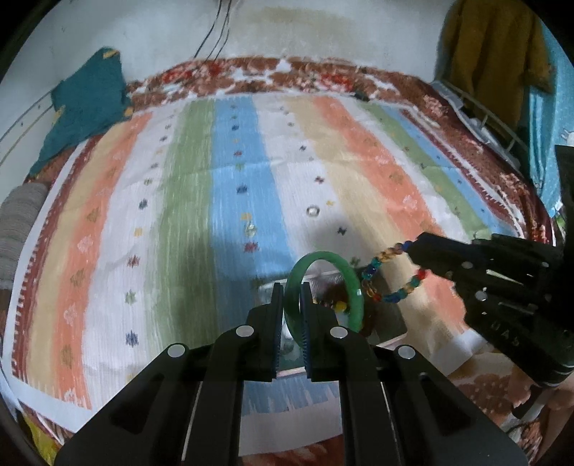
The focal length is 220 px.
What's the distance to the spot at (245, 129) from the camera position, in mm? 491 mm, roughly.
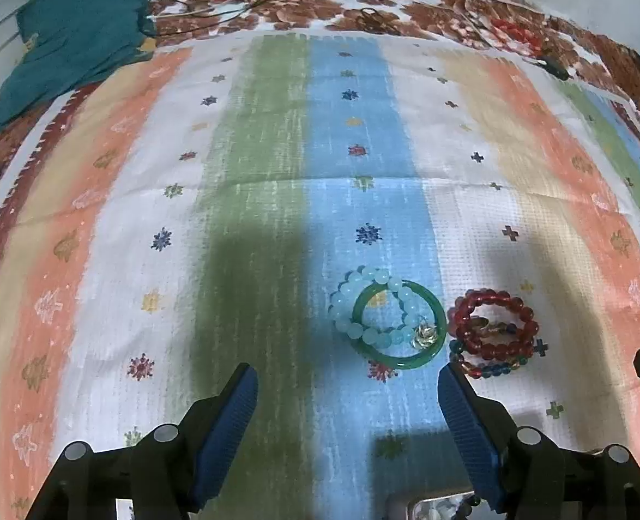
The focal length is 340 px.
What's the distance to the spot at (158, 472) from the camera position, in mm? 61 mm, roughly.
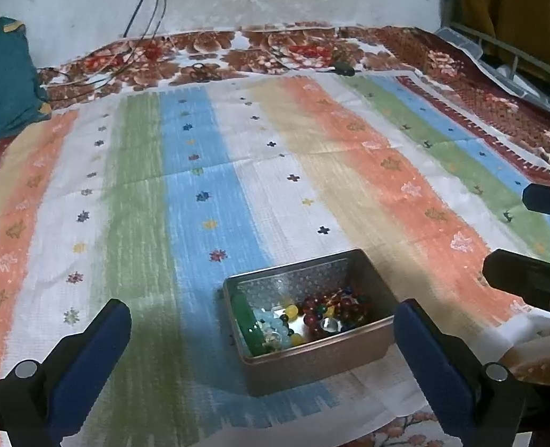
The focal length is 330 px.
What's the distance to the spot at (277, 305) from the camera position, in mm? 334 mm, roughly.
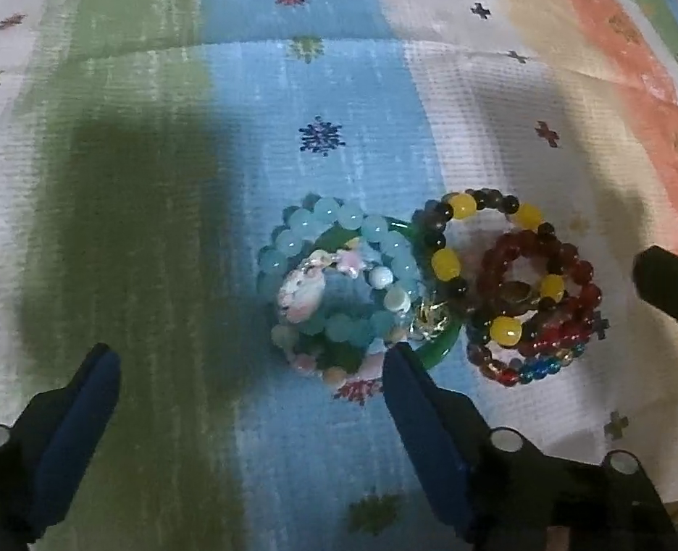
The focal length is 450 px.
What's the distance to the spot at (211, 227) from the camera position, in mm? 187 mm, roughly.
